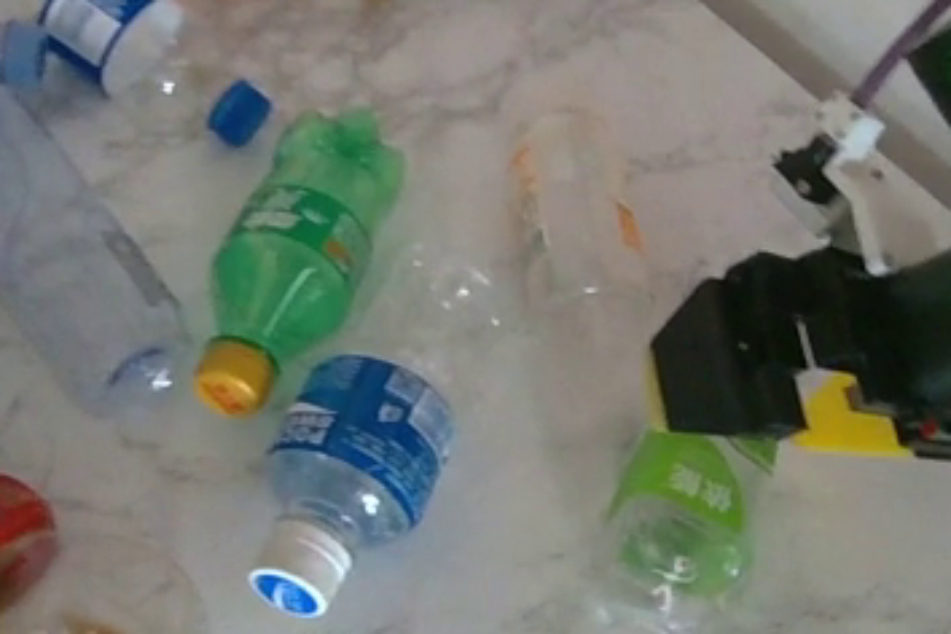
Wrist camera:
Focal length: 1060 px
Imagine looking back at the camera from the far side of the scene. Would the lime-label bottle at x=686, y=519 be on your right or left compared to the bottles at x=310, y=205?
left
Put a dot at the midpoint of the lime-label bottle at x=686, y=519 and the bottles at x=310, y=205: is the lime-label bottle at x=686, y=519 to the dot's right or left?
right
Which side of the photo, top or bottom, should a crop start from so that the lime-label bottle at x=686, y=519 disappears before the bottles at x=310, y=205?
bottom
